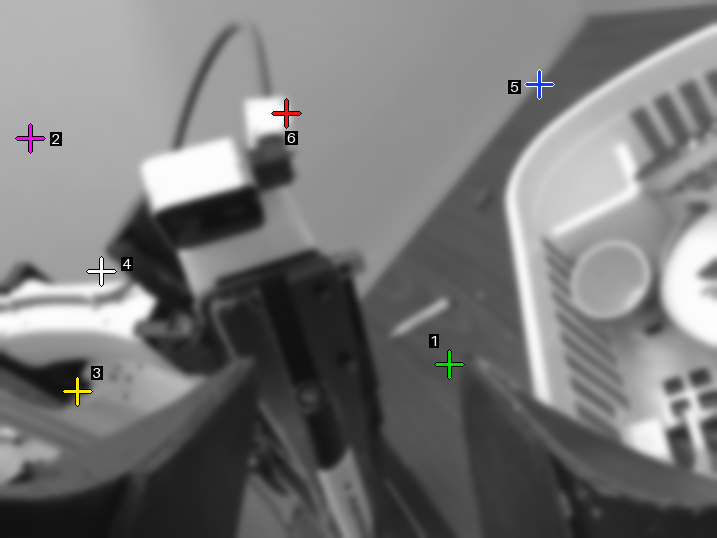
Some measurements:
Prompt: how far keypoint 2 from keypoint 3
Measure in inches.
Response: 14.3 inches

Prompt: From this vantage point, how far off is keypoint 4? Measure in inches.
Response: 30.6 inches

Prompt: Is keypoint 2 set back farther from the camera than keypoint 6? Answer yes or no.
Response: yes

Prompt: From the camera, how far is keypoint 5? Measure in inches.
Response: 35.9 inches

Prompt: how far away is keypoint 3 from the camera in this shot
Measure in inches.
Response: 20.4 inches

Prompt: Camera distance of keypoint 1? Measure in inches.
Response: 27.2 inches

